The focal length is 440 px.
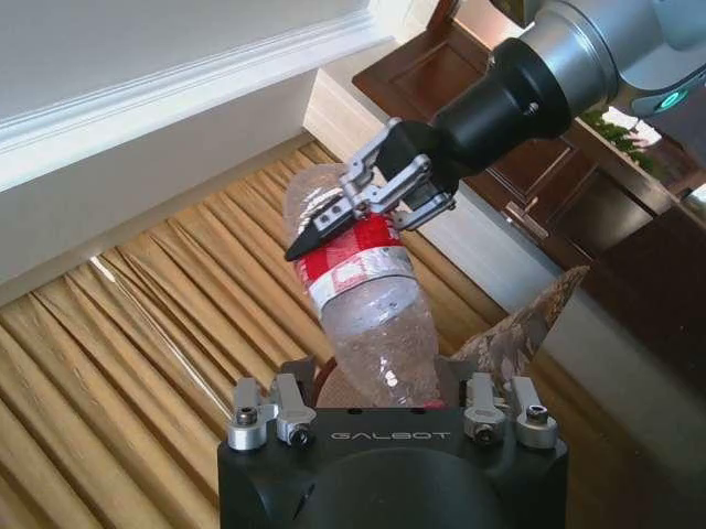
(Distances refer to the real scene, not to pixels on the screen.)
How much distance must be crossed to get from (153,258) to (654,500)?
3.023m

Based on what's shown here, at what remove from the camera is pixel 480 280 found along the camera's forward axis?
2482mm

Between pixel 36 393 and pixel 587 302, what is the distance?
8.396 feet

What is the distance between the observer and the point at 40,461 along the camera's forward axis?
1.794 meters

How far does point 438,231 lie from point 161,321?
157.2 cm

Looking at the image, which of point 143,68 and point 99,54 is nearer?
point 99,54

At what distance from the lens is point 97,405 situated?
195.9 centimetres

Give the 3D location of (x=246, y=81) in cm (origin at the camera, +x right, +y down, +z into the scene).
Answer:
(-53.2, -93.7, 214.0)

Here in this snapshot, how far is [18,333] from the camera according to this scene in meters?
2.004

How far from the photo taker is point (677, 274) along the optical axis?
2.103 metres

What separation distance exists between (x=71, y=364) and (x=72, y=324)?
20.0cm

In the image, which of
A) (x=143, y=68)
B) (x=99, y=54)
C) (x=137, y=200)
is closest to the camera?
(x=99, y=54)

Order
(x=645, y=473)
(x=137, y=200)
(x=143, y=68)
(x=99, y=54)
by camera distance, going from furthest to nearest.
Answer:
(x=645, y=473) > (x=137, y=200) > (x=143, y=68) > (x=99, y=54)

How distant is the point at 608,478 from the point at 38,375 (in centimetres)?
292.8

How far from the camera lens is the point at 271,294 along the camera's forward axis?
100.35 inches

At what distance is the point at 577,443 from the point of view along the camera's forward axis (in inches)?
97.10

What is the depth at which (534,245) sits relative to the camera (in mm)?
2107

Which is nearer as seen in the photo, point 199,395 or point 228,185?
point 199,395

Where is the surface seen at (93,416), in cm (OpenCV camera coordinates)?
(-116.8, 65.3, 193.3)

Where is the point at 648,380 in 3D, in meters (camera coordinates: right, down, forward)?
(1.433, 0.539, 2.103)

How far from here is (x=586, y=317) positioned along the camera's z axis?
2.143 meters

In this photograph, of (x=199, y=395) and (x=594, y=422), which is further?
(x=594, y=422)

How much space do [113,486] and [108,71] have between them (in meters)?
1.717
